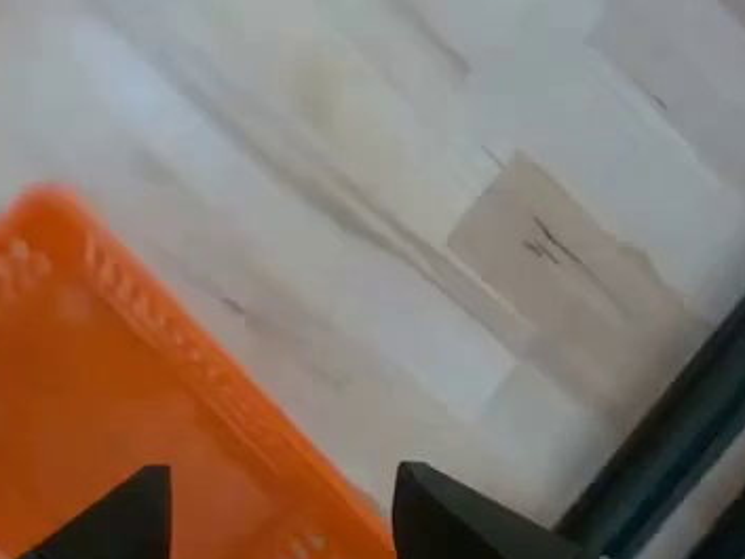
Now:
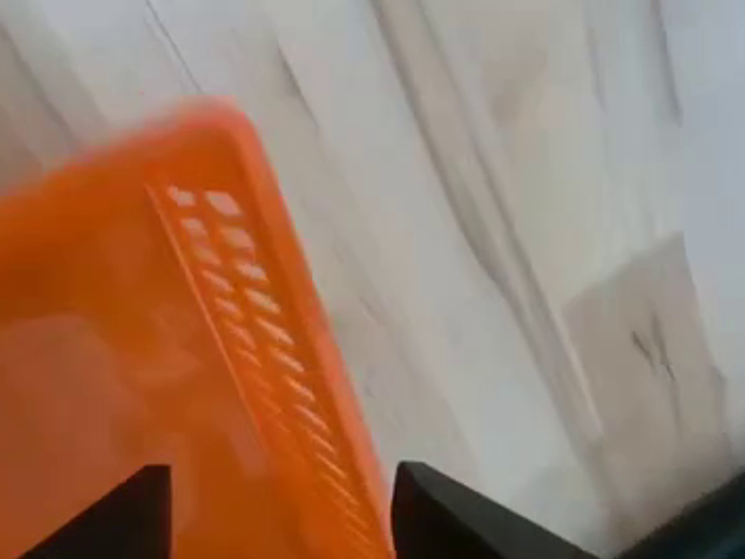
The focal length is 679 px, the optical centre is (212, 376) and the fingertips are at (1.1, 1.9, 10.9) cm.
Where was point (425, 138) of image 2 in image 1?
[262, 158]
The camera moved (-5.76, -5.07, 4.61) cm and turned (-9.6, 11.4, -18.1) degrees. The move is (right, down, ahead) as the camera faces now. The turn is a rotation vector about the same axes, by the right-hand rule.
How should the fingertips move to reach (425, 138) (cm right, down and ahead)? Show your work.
Match in image 1: (262, 158)
Lens distortion: small
With the camera's turn undone = (262, 158) rotated by (9.6, -11.4, 18.1) degrees = (216, 34)
Shift in x = 216 − 425 = -209 px
Pixels from centre = 216 − 212 = 4 px
Depth = (focal length × move right − pixels from centre × move ahead) / shift = (679 × (-5.76) − 4 × 4.61) / (-209) = (-3911.04 − 18.44) / (-209) = -3929.48 / (-209) = 18.8 cm
Right of the camera = (x − centre x) × depth / focal length = (425 − 212) × 18.8 / 679 = 5.9 cm
Down from the camera = (y − centre y) × depth / focal length = (138 − 376) × 18.8 / 679 = -6.6 cm
From the fingertips = (right, down, depth) − fingertips = (5.9, -6.6, 18.8) − (1.1, 1.9, 10.9) = (4.8, -8.5, 7.9) cm
Between the fingers? no
